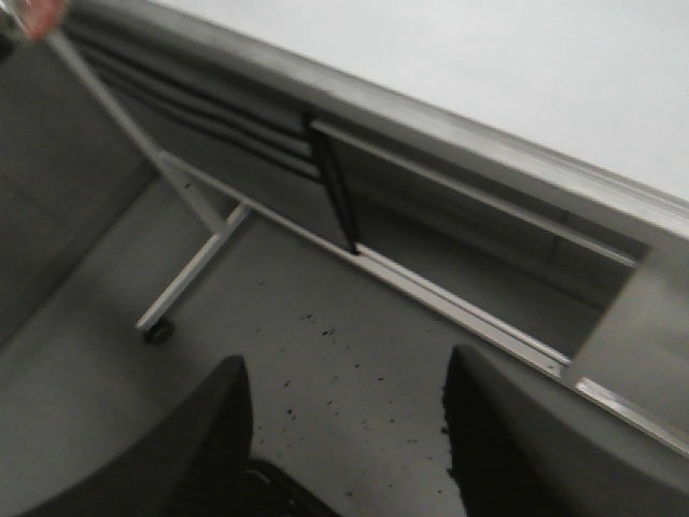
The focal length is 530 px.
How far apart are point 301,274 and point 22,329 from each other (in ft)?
2.249

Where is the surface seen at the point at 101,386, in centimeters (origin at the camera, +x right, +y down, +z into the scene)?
(-54.6, 30.7, 117.4)

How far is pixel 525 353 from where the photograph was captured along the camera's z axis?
0.654 meters

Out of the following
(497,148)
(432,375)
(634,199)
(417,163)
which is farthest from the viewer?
(432,375)

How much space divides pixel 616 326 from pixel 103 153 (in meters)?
1.131

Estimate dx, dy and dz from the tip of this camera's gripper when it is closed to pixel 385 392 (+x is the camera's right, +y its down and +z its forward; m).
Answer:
(0.074, 0.260, 0.944)

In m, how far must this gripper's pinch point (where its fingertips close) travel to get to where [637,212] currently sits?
0.231

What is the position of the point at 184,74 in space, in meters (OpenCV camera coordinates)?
(-0.177, -0.185, 0.571)

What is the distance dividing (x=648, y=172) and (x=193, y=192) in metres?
0.903

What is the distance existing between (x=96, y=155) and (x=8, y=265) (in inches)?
11.84

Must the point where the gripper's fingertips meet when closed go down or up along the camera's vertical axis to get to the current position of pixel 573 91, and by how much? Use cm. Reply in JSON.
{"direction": "up", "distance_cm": 11.4}

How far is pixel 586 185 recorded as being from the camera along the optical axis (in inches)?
11.53

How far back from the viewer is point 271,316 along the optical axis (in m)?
1.182

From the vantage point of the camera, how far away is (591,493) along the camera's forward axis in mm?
64

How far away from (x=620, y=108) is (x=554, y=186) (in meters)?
0.052

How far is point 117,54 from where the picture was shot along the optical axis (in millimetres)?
629

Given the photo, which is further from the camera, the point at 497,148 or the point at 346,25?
the point at 346,25

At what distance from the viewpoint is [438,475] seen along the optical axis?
0.977 m

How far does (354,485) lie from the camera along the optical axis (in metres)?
0.990

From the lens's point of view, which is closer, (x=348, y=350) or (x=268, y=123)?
(x=268, y=123)

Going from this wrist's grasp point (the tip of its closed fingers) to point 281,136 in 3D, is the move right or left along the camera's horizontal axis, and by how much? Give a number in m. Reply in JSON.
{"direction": "left", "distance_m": 0.071}

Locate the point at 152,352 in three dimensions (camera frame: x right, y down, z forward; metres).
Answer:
(-0.441, 0.237, 1.190)

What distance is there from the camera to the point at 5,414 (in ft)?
3.869

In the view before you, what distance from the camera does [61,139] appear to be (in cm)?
111.4

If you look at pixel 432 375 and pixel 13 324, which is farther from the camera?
pixel 13 324

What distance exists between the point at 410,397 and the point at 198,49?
0.805 metres

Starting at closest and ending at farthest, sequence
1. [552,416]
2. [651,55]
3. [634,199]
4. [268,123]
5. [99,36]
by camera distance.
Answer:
[552,416], [651,55], [634,199], [268,123], [99,36]
